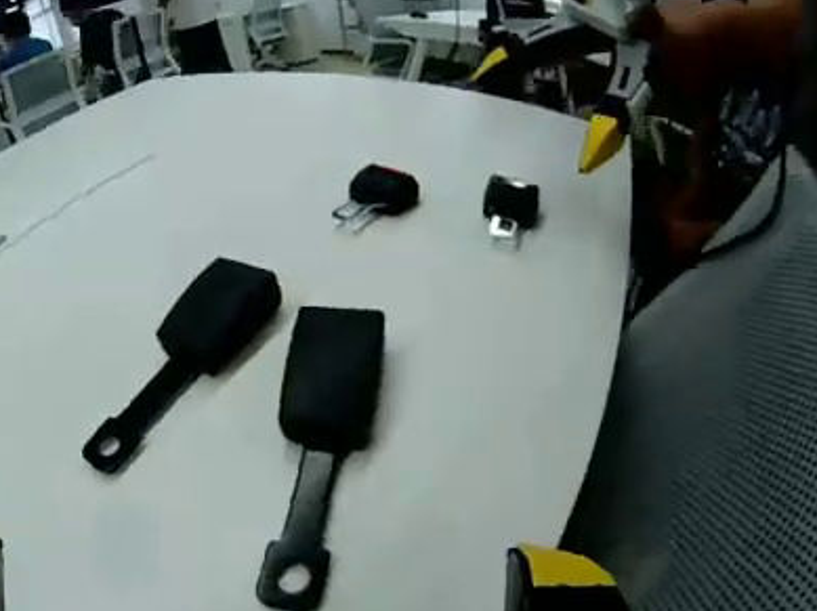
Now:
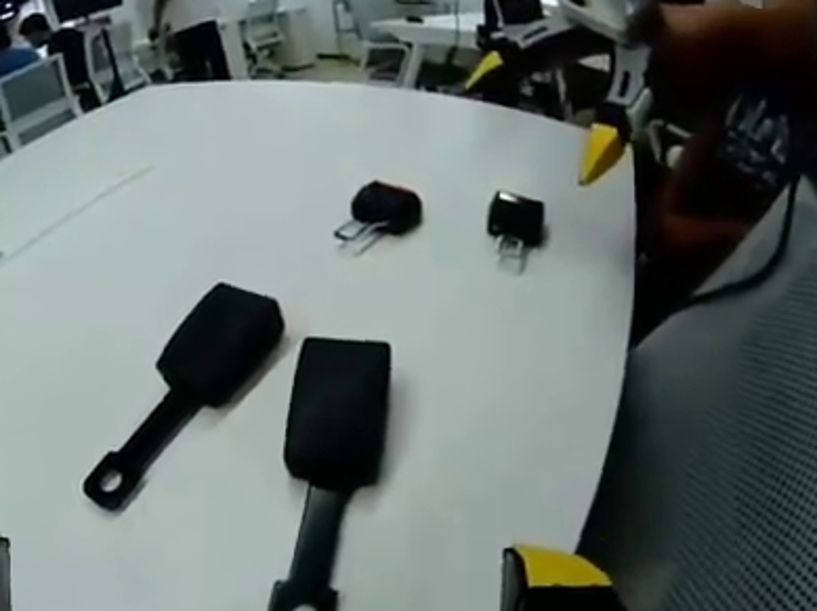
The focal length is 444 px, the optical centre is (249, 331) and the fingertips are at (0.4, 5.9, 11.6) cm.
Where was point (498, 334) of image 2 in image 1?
[491, 310]
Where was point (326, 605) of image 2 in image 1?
[319, 566]
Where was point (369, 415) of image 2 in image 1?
[362, 381]
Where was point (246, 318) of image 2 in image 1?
[245, 289]
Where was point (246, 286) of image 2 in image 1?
[245, 260]
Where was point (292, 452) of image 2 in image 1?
[287, 417]
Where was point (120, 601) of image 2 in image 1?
[115, 563]
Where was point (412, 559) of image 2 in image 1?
[405, 524]
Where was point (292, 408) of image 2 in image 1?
[287, 374]
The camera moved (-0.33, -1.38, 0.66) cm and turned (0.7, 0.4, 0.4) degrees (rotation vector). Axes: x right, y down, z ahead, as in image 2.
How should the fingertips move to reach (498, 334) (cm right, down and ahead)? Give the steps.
Same point in image 1: (491, 310)
Lens distortion: too large to triangulate
Depth ~ 24.2 cm
Right of the camera ~ 15.3 cm
Down from the camera ~ 0.2 cm
Offset = (right, down, depth) - fingertips = (15.3, 0.2, 24.2) - (0.4, 5.9, 11.6) = (14.9, -5.7, 12.6) cm
Between the fingers? no
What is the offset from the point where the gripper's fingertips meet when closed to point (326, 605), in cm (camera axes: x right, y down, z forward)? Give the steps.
Same point in image 1: (319, 566)
Lens distortion: too large to triangulate
Depth ~ 15.7 cm
Right of the camera ~ 3.2 cm
Down from the camera ~ 11.4 cm
Offset = (right, down, depth) - fingertips = (3.2, 11.4, 15.7) - (0.4, 5.9, 11.6) = (2.8, 5.5, 4.1) cm
Between the fingers? no
